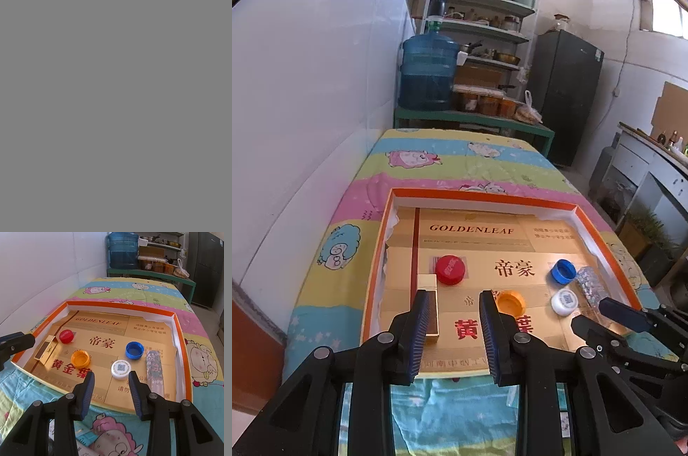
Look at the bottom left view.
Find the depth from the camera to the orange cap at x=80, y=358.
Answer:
185 millimeters.
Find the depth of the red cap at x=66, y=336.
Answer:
211 millimeters.
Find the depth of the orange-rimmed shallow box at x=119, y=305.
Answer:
272 millimeters.
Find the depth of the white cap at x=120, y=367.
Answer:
164 millimeters.
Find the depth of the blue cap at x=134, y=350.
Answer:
192 millimeters.
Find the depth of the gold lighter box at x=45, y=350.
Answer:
186 millimeters.
